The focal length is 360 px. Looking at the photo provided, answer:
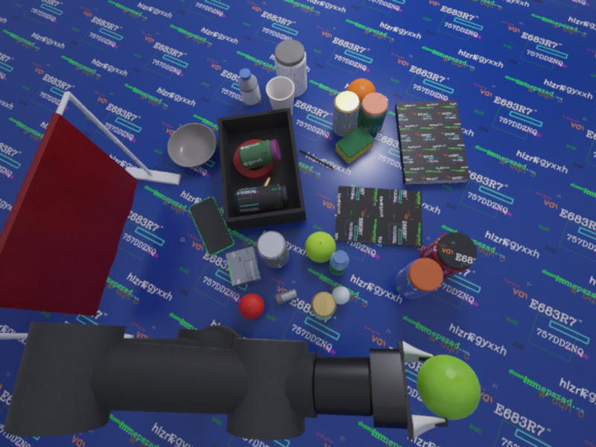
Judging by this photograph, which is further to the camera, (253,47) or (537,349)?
(253,47)

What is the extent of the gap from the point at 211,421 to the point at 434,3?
53.67 inches

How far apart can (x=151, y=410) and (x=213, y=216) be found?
22.28 inches

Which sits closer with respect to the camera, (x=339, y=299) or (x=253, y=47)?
(x=339, y=299)

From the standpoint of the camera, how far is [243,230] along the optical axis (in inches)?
37.19

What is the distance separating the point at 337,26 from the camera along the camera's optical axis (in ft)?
3.72

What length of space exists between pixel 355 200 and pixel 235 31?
693 millimetres

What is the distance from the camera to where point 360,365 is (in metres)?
0.47

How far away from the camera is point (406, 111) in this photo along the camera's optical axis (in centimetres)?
99.8

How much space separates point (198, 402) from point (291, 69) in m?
0.81

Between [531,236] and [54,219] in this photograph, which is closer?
[54,219]

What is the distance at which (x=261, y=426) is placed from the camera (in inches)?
17.67

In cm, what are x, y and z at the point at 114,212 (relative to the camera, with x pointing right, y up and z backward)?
(-43.1, 2.5, -83.4)

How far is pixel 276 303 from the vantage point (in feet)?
2.90

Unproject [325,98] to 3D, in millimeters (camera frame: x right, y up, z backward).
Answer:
(81, 370, -1055)

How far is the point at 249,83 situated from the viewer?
38.20 inches

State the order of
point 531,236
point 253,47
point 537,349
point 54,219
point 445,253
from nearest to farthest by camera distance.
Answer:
1. point 54,219
2. point 445,253
3. point 537,349
4. point 531,236
5. point 253,47

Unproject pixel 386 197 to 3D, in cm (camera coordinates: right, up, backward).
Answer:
(23.3, 7.0, -94.0)

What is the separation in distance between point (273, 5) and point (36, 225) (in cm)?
98.3

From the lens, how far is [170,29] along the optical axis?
1165 millimetres

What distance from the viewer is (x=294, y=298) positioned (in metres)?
0.87

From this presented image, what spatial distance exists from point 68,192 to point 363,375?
0.63m

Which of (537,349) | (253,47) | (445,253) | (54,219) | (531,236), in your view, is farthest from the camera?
(253,47)
